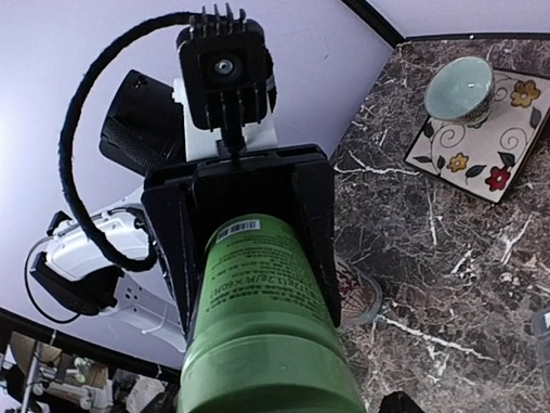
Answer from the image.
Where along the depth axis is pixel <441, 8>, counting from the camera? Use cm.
About 60 centimetres from the camera.
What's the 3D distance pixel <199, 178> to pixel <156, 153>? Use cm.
Approximately 9 centimetres.
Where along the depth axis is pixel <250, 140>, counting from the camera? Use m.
The depth is 0.20 metres.
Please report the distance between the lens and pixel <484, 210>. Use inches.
About 17 inches.
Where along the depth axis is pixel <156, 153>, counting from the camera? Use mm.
I'd say 250 millimetres.
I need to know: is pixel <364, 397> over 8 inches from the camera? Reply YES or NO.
YES
